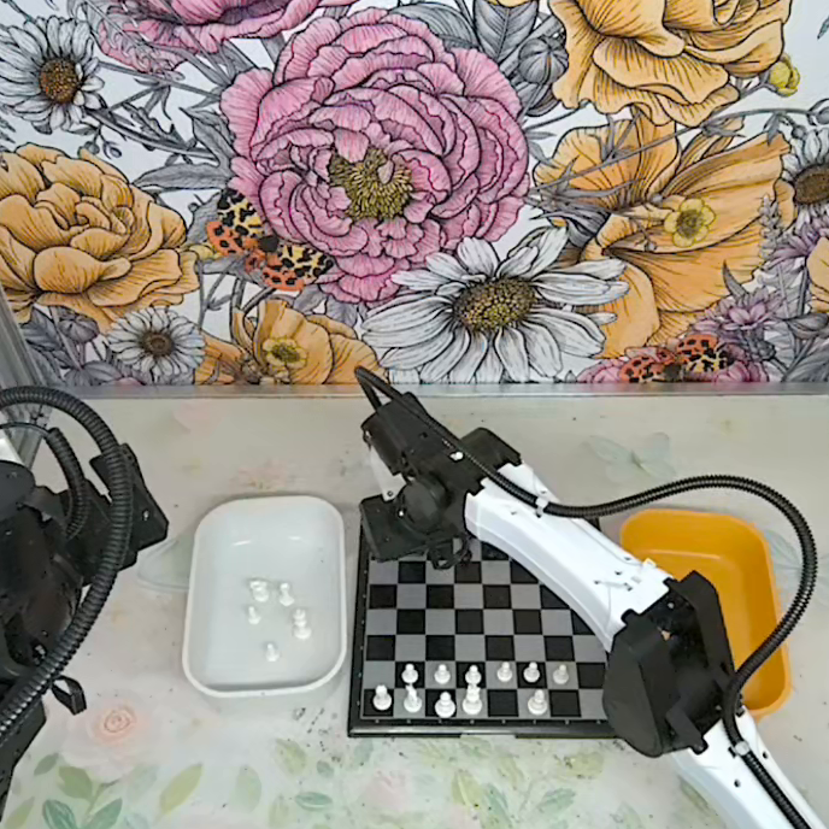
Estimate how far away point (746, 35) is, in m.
0.933
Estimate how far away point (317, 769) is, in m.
0.904
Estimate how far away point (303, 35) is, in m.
0.931
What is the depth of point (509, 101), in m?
0.984
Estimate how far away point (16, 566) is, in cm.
46.1
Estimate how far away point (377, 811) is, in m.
0.879
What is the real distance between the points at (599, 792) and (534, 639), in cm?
17.0
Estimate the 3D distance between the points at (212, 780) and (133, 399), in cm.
59.7
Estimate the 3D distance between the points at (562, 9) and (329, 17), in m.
0.233
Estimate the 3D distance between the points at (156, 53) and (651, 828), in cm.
91.3
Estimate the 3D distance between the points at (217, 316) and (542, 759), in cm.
69.0
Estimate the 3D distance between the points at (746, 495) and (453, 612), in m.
0.410
